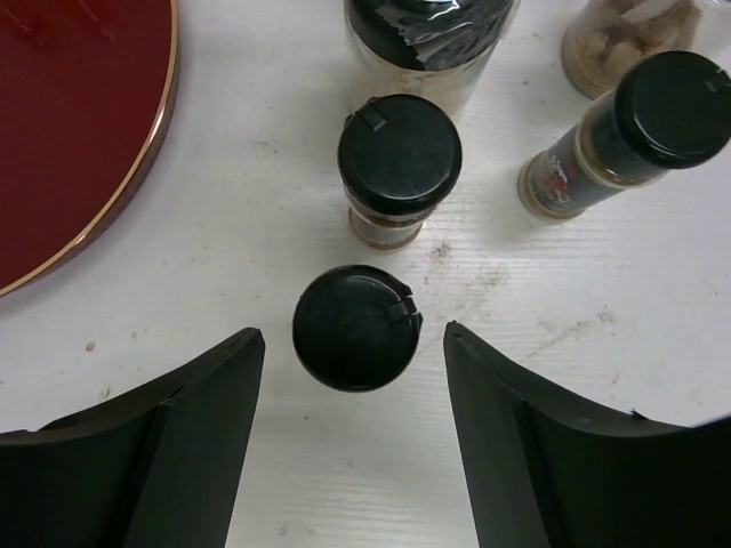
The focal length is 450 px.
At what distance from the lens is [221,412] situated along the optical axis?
0.358ft

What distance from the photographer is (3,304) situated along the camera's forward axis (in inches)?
9.69

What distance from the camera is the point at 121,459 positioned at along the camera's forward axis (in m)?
0.07

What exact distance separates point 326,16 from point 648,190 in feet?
0.69

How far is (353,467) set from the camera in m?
0.24

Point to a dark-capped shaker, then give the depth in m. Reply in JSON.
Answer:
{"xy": [358, 328], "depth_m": 0.143}

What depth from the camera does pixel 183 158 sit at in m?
0.25

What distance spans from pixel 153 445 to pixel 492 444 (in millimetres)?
66

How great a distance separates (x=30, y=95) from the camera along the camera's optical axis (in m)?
0.25

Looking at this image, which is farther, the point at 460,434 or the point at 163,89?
the point at 163,89

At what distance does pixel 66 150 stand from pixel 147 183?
0.05 metres

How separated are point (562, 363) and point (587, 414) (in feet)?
0.61

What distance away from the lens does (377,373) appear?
0.14 meters

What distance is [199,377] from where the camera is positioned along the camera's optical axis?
100 mm

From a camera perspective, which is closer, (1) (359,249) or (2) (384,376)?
(2) (384,376)

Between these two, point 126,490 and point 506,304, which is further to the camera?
point 506,304

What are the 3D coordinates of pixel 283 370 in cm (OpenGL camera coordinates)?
(-4.6, -5.0, -24.4)

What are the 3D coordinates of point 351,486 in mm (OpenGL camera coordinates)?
(-9, -112, -240)
